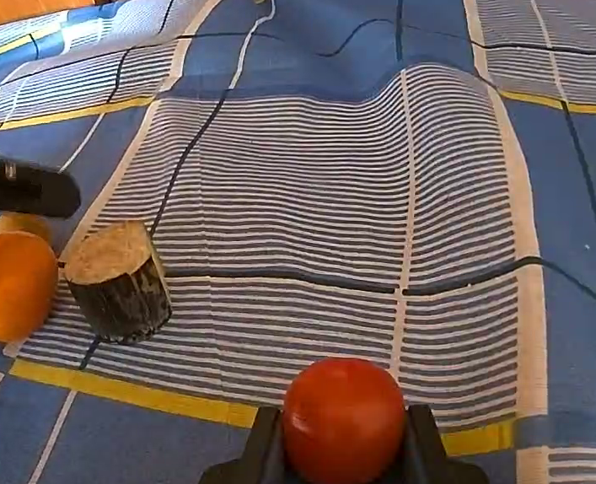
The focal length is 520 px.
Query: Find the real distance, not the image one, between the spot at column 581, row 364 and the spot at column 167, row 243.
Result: Around 14.1 centimeters.
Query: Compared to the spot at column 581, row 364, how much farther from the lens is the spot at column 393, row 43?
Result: It's 11.9 centimeters farther away.
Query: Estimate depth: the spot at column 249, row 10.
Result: Estimated at 29.7 centimeters.
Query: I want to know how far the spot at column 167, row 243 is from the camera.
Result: It's 18.4 centimeters away.
